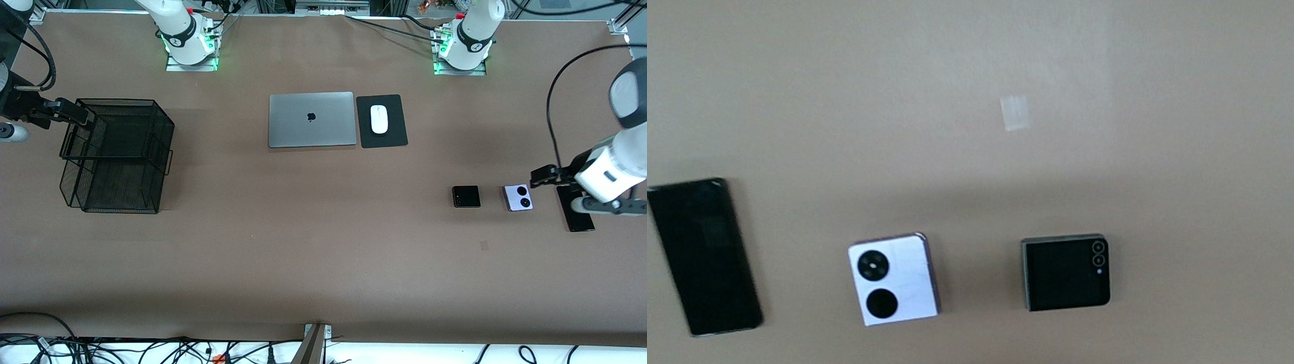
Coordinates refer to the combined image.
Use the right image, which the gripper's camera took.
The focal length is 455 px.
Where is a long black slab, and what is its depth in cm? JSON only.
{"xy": [702, 256], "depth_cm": 44.2}
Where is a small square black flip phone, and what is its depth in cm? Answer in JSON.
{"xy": [1066, 273], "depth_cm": 44.2}
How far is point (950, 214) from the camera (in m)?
0.45
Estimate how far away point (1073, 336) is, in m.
0.47
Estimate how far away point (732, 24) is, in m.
0.41
